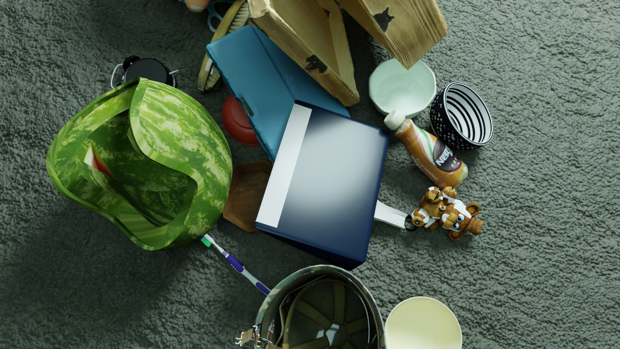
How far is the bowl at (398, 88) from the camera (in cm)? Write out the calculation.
Opposite edges: (368, 88), (437, 88)
Physical size across the line of sight ≈ 12.3 cm
Size in pixels = 437 − 368 = 69 px
Focal length ≈ 440 px
Distance = focal length × physical size / size in pixels = 440 × 12.3 / 69 = 78.4 cm
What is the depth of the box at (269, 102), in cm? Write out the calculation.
Opposite edges: (207, 44), (275, 159)
Physical size across the line of sight ≈ 22.7 cm
Size in pixels = √((275 − 207)² + (159 − 44)²) = 134 px
Distance = focal length × physical size / size in pixels = 440 × 22.7 / 134 = 74.5 cm
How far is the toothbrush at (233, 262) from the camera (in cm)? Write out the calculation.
Opposite edges: (203, 236), (269, 293)
Physical size across the line of sight ≈ 15.0 cm
Size in pixels = √((269 − 203)² + (293 − 236)²) = 87 px
Distance = focal length × physical size / size in pixels = 440 × 15.0 / 87 = 75.9 cm
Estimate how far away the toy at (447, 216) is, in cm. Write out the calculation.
Opposite edges: (420, 201), (482, 226)
Physical size across the line of sight ≈ 11.4 cm
Size in pixels = √((482 − 420)² + (226 − 201)²) = 67 px
Distance = focal length × physical size / size in pixels = 440 × 11.4 / 67 = 74.9 cm
